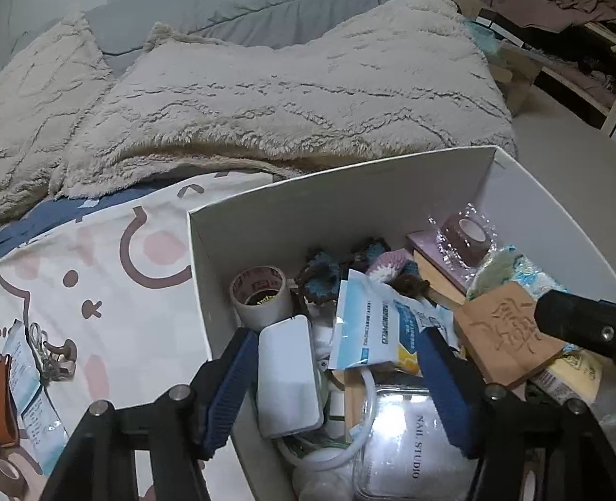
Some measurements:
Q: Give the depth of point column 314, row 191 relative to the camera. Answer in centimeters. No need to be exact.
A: Somewhere near 20cm.
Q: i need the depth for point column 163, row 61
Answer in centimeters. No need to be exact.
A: Somewhere near 42cm.
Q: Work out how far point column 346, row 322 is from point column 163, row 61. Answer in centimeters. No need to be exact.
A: Roughly 54cm.
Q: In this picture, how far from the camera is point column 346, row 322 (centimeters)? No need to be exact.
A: 17cm or so.
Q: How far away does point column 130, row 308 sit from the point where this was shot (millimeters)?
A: About 243mm from the camera.
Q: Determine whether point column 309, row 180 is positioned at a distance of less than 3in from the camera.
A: Nope
